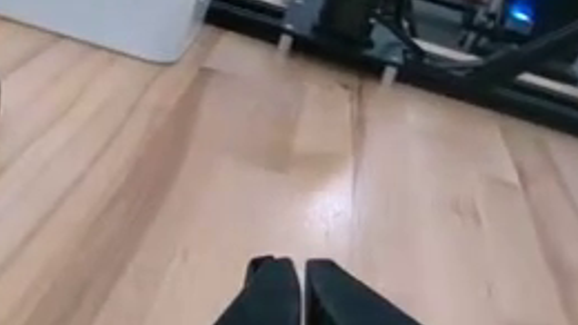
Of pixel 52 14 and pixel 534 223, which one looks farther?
pixel 52 14

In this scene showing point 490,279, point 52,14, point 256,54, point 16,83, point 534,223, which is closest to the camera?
point 490,279

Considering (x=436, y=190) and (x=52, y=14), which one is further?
(x=52, y=14)

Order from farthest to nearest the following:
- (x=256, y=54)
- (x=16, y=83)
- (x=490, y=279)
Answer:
(x=256, y=54) → (x=16, y=83) → (x=490, y=279)

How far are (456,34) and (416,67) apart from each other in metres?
3.778

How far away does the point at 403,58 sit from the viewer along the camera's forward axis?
2.380 feet

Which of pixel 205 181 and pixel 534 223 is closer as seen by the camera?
pixel 205 181

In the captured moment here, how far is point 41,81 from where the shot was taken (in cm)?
50.9

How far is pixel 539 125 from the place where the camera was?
740 mm

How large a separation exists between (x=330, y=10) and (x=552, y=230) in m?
0.316

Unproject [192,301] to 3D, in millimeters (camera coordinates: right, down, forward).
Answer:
(-47, 67, 344)

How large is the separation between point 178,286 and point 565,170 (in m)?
0.424

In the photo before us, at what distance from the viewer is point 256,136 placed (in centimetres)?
52.9

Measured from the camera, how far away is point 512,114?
74.6 centimetres

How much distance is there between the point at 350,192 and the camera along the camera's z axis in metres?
0.495

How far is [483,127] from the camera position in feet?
2.248

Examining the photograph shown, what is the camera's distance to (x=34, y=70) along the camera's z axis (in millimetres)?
521

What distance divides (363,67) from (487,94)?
0.131 metres

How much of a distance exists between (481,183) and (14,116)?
349 millimetres

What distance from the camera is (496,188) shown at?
22.47 inches

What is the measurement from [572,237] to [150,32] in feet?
1.181

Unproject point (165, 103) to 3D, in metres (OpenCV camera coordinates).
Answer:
(-0.093, -0.044, 0.535)

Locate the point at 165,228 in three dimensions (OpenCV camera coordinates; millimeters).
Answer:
(-68, 36, 393)
